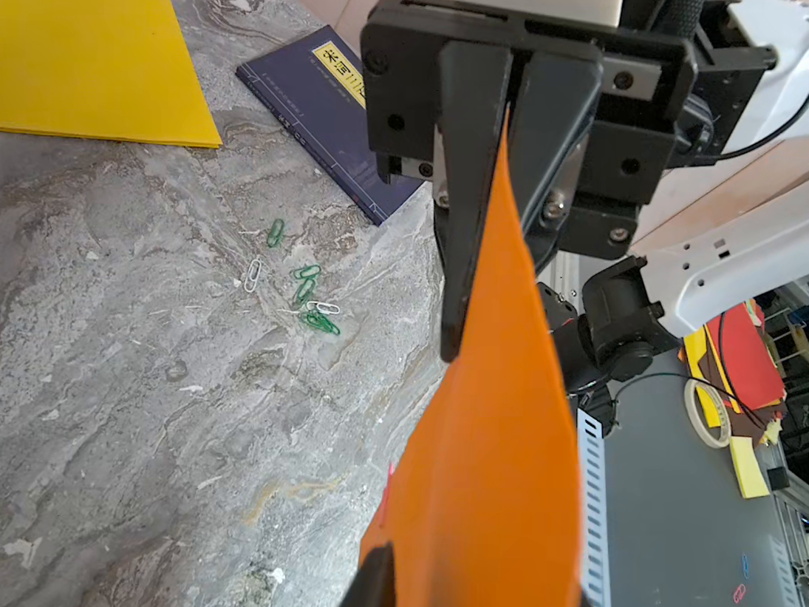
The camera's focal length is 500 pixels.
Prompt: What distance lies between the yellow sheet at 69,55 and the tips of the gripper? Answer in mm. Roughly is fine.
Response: 433 mm.

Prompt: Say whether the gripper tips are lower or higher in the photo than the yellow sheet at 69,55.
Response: Lower.

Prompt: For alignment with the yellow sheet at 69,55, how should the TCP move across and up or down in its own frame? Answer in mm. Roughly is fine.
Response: Left: 281 mm, then up: 62 mm.

